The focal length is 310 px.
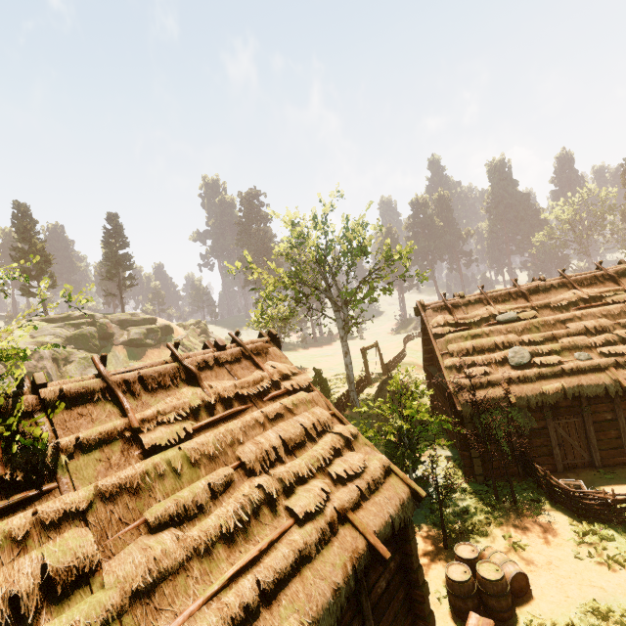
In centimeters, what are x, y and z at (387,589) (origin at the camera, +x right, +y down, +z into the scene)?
(170, 629, 713)

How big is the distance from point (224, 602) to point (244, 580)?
39 centimetres

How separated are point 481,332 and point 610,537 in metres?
8.38

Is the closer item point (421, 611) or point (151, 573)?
point (151, 573)

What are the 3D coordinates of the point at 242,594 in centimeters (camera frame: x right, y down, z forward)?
(-107, 426, 474)

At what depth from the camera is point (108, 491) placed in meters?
5.19

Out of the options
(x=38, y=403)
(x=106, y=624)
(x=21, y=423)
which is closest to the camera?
(x=106, y=624)

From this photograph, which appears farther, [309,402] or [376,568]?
[309,402]

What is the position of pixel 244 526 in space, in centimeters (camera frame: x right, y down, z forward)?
(-125, 388, 568)

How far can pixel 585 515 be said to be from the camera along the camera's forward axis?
32.8 feet

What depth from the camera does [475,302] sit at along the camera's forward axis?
55.1 ft

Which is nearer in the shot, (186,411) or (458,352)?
(186,411)

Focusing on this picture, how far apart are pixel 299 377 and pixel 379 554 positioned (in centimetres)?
476

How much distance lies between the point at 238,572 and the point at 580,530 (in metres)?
10.8

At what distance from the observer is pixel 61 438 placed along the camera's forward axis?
224 inches

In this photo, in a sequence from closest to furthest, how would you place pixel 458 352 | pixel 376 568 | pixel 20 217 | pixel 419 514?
pixel 376 568
pixel 419 514
pixel 458 352
pixel 20 217

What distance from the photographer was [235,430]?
7.08m

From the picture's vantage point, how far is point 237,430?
7.11 metres

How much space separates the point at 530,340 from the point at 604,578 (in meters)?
8.83

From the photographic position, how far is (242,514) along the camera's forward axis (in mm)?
5691

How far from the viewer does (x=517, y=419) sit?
13.2 metres

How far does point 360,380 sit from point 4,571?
26.4 metres

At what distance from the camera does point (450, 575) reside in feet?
26.4
